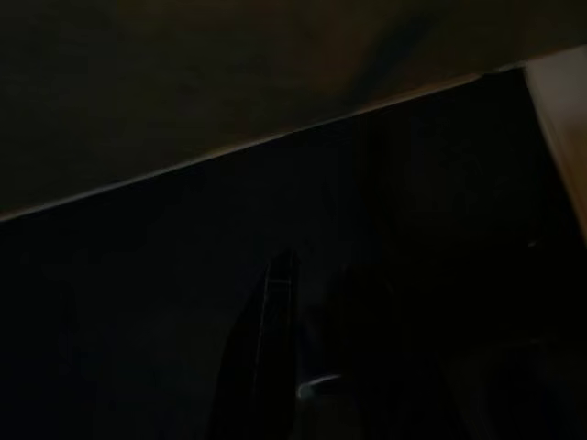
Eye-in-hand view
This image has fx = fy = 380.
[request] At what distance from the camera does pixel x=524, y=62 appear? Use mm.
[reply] Around 717 millimeters
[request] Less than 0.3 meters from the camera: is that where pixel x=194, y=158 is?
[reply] No
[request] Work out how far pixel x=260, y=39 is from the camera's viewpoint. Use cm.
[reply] Around 38.6 centimeters
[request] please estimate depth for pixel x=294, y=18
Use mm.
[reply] Around 369 millimeters
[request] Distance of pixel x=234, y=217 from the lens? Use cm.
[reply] Around 68.5 centimeters
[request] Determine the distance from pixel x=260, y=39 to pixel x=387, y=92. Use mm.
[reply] Around 338 millimeters
